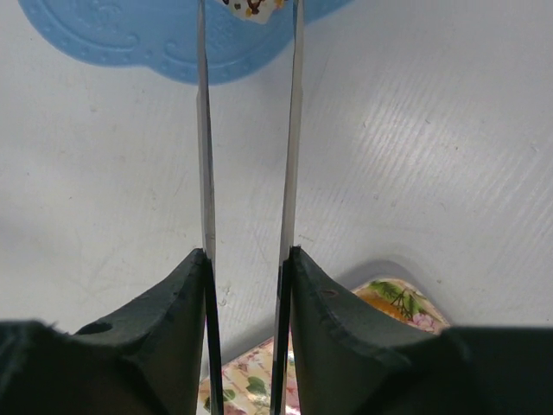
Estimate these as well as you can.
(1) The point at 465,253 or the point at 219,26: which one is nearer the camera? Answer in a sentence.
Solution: When the point at 465,253 and the point at 219,26 are compared by distance to the camera, the closer is the point at 219,26.
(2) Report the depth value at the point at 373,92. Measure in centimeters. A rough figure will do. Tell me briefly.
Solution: The depth of the point at 373,92 is 22 centimeters.
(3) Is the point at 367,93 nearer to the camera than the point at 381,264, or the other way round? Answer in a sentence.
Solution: The nearer to the camera, of the point at 381,264 and the point at 367,93, is the point at 367,93.
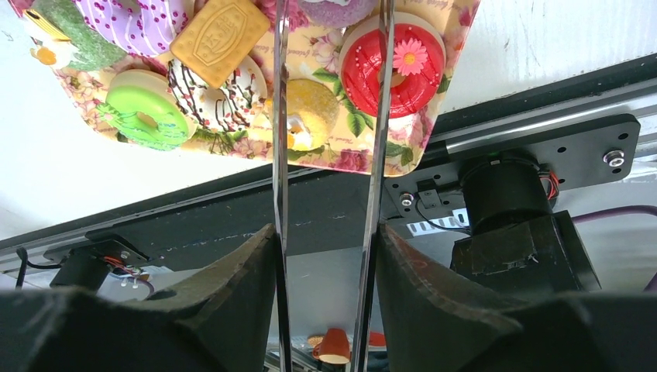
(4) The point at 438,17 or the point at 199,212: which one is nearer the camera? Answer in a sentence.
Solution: When the point at 438,17 and the point at 199,212 are compared by distance to the camera, the closer is the point at 438,17.
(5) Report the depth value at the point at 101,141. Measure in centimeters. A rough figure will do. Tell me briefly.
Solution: The depth of the point at 101,141 is 34 centimeters.
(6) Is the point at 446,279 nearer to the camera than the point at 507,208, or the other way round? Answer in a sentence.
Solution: The nearer to the camera, of the point at 507,208 and the point at 446,279, is the point at 446,279.
